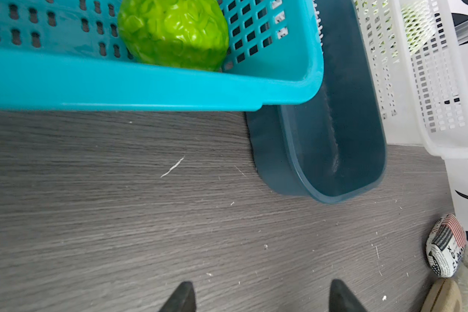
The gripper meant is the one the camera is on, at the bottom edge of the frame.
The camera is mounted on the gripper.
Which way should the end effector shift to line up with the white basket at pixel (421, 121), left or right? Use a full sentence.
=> The white basket at pixel (421, 121) is positioned to the gripper's right.
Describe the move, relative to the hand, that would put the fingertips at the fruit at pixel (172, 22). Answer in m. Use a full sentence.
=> To bring the fingertips to the fruit at pixel (172, 22), the gripper must move 0.051 metres to the left, 0.086 metres up and 0.106 metres forward.
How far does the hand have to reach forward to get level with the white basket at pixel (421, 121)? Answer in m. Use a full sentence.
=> The forward offset of the white basket at pixel (421, 121) from the gripper's fingertips along the tool axis is 0.193 metres.
